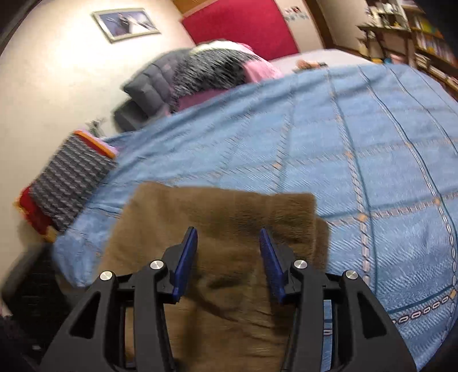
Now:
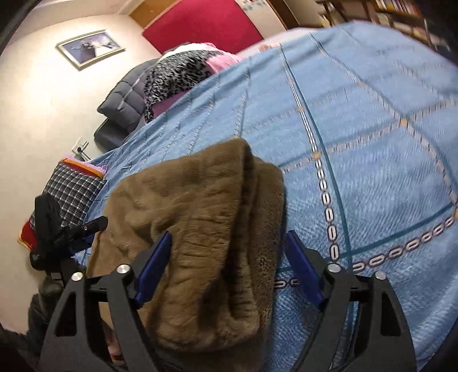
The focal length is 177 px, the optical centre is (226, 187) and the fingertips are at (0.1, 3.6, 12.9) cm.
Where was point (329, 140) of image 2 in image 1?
[375, 202]
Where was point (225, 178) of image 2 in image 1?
[299, 244]
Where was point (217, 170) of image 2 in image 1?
[289, 232]
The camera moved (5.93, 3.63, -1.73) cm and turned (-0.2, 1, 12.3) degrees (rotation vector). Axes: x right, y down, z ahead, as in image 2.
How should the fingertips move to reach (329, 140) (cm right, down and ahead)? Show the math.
In image 1: (375, 202)
Lens distortion: too large to triangulate
Estimated depth ≈ 18.4 cm
Right of the camera ≈ 12.6 cm
Down from the camera ≈ -5.8 cm
From the fingertips = (right, down, depth) - fingertips = (12.6, -5.8, 18.4) - (0.1, 3.6, 12.9) = (12.5, -9.4, 5.5) cm
Between the fingers? no
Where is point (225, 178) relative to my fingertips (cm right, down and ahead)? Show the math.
In image 1: (299, 244)
Lens distortion: too large to triangulate
Estimated depth ≈ 13.4 cm
Right of the camera = (x - centre x) × depth / focal length = (225 - 226) × 13.4 / 177 = -0.1 cm
Down from the camera = (y - centre y) × depth / focal length = (178 - 187) × 13.4 / 177 = -0.7 cm
From the fingertips = (right, down, depth) - fingertips = (-0.1, -0.7, 13.4) - (0.1, 3.6, 12.9) = (-0.2, -4.3, 0.5) cm
Between the fingers? no
